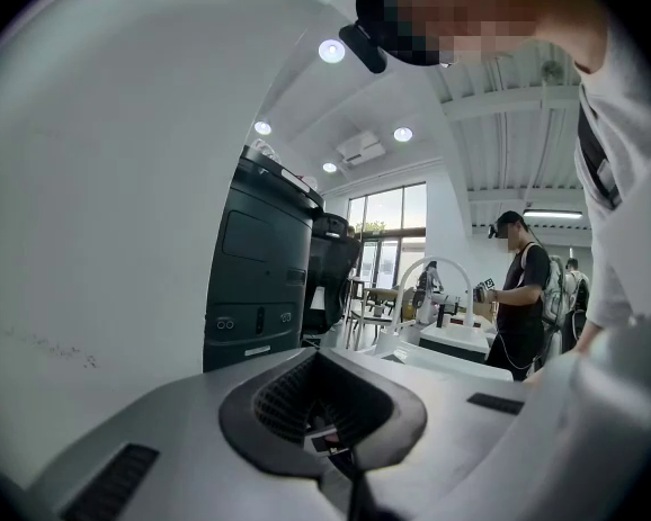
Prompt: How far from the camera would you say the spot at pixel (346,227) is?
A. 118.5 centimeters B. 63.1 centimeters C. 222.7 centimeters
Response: A

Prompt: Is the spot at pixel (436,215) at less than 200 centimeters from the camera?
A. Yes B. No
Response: B

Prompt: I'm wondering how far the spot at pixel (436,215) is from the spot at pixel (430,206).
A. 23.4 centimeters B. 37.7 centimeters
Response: B

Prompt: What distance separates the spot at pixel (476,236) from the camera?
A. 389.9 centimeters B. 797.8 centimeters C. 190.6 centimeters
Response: A

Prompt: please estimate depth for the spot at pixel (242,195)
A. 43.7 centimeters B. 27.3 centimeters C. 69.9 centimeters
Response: A

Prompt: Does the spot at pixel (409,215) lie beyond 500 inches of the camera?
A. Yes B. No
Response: B

